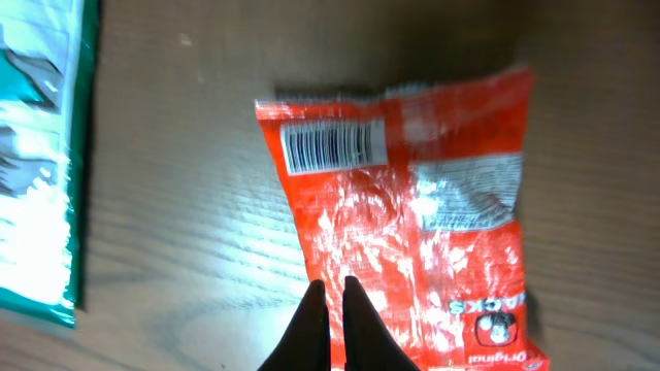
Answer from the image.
Setting something down next to the red snack packet @ (x=399, y=164) but not between the green packet @ (x=48, y=27) and the red snack packet @ (x=399, y=164), which side of the red snack packet @ (x=399, y=164) should it go, left or right? -> right
If the red snack packet @ (x=399, y=164) were moved to the other side of the green packet @ (x=48, y=27), which way would it travel in the picture, left or right? -> left
